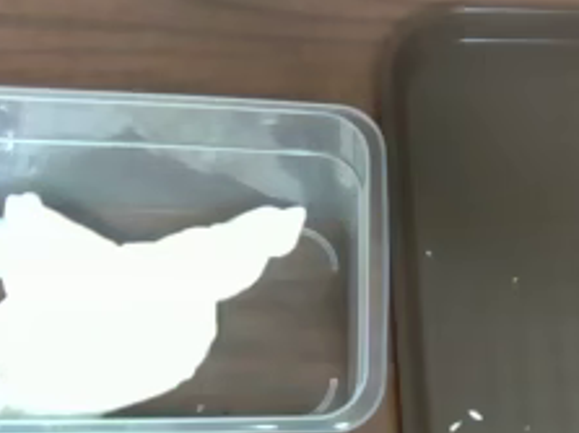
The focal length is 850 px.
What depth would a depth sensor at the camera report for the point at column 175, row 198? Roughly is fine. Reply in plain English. The depth of the point at column 175, row 198 is 43 cm.
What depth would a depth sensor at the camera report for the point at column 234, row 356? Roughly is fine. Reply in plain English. The depth of the point at column 234, row 356 is 41 cm.
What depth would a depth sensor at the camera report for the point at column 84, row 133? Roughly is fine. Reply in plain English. The depth of the point at column 84, row 133 is 38 cm.
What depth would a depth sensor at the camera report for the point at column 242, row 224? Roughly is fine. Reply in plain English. The depth of the point at column 242, row 224 is 42 cm.
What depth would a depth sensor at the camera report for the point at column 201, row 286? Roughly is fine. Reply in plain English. The depth of the point at column 201, row 286 is 41 cm.
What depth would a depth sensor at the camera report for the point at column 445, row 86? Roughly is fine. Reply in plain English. The depth of the point at column 445, row 86 is 46 cm.
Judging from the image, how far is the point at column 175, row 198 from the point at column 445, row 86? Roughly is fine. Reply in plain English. In the real scene, the point at column 175, row 198 and the point at column 445, row 86 are separated by 15 cm, point to point.
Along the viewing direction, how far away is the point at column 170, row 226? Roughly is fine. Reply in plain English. The z-distance from the camera to the point at column 170, row 226 is 43 cm.
